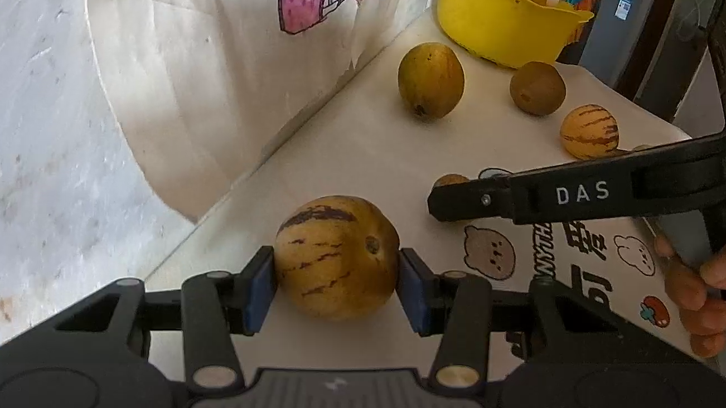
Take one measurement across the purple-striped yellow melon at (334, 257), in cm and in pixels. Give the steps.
True size: about 4.2 cm
Edges: (329, 319), (341, 195)
Size in pixels = sqrt((341 - 329)^2 + (319 - 195)^2) = 125 px
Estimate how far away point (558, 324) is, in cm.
7.0
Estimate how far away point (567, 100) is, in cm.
43.1
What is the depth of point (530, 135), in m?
0.332
